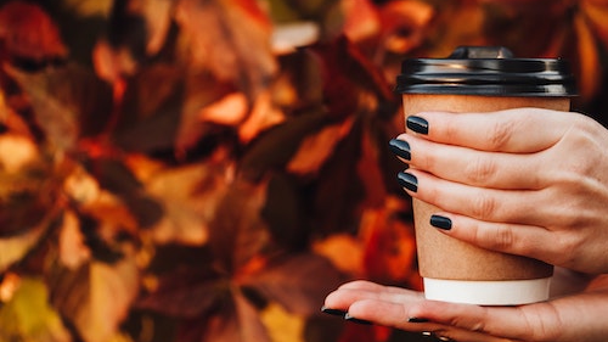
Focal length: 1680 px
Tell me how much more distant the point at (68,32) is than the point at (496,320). About 17 cm
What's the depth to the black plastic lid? About 84 cm
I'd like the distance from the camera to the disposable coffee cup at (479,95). About 83 cm
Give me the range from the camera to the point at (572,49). About 101 cm
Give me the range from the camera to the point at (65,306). About 94 cm
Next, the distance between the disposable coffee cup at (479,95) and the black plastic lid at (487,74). About 1 cm
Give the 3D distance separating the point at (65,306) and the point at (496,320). About 25 cm
